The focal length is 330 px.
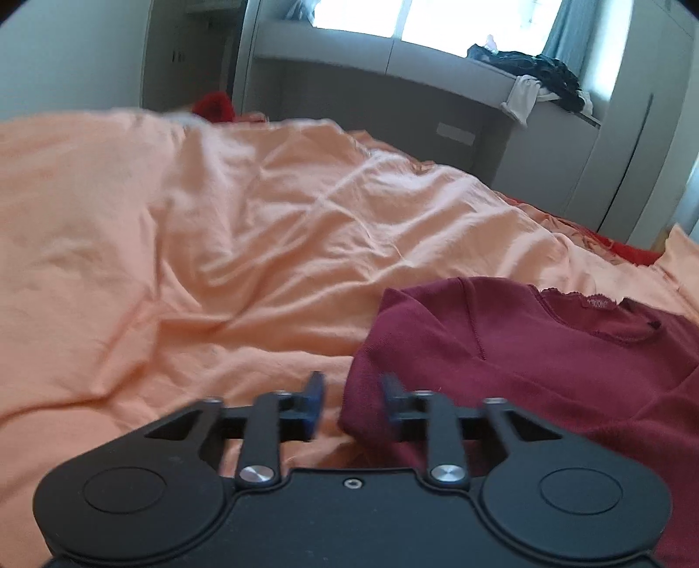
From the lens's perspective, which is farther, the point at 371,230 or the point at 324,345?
the point at 371,230

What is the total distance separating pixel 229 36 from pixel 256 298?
2.319 metres

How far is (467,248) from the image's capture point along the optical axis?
355mm

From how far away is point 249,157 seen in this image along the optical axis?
463 millimetres

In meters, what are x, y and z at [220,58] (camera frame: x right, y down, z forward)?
(-0.918, -1.653, 1.623)

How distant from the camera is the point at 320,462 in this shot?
146 mm

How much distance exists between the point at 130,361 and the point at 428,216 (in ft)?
1.156

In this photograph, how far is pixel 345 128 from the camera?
1922 mm

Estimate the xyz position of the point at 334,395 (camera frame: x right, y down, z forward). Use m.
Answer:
(-0.013, 0.056, 0.191)

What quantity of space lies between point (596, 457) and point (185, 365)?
22.9cm

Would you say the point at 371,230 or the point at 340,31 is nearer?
the point at 371,230

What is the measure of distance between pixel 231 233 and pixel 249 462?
305 millimetres

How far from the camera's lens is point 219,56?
160.0cm

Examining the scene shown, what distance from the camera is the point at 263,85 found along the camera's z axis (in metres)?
1.496

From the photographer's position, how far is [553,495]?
0.050 m

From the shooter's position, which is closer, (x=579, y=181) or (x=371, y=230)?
(x=371, y=230)

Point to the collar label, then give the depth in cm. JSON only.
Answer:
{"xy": [599, 303], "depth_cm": 27.9}

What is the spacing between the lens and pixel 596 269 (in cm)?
44.2
